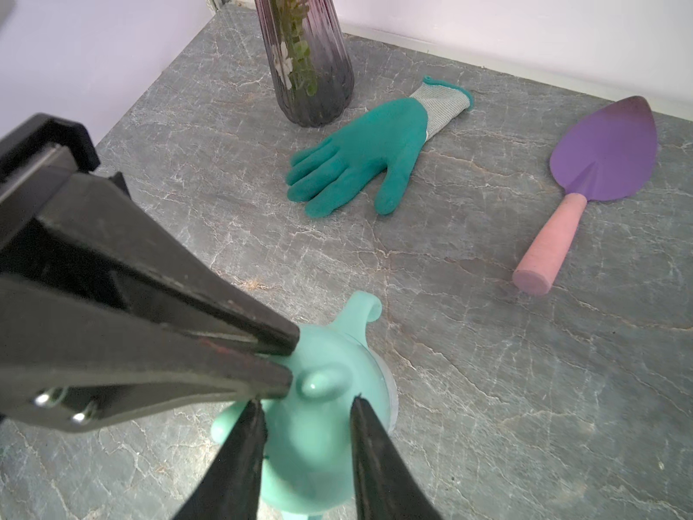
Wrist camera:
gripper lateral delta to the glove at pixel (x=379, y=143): 8.2 cm to the right
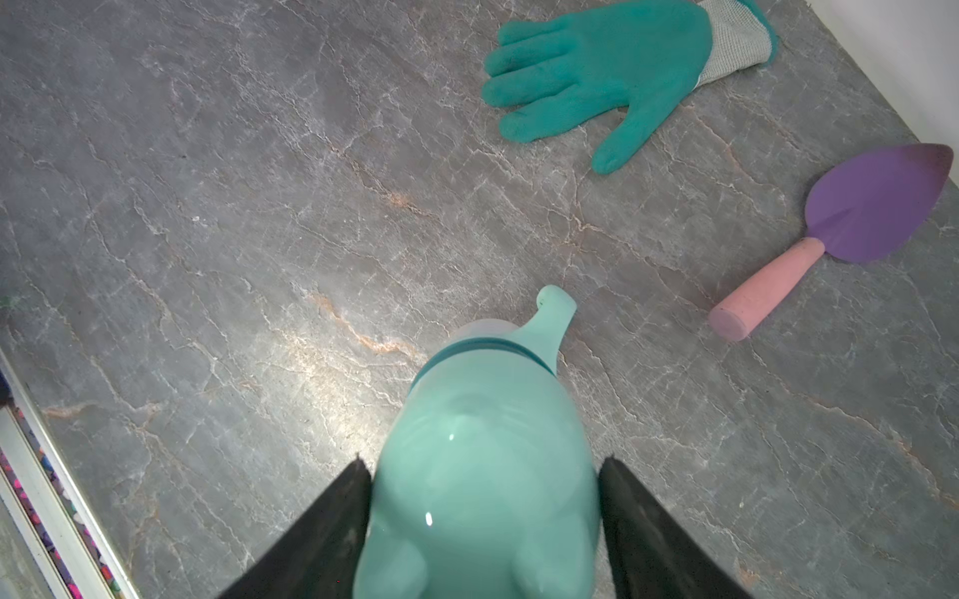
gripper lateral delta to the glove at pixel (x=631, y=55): 11.4 cm to the right
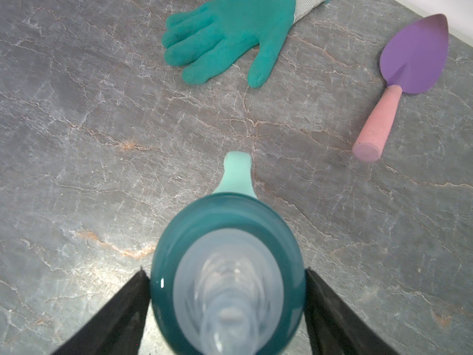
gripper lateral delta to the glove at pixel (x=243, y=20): 2.2 cm to the right
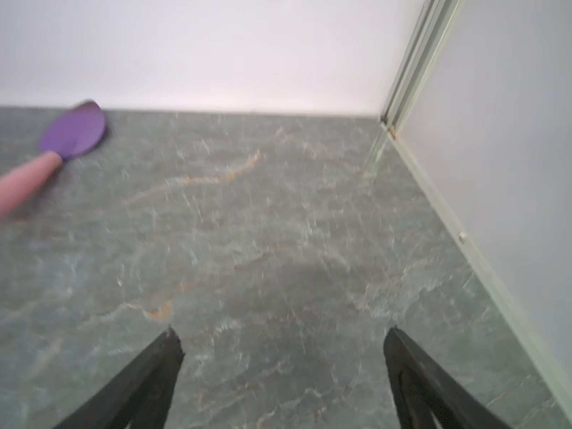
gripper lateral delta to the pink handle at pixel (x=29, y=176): 26.3 cm to the left
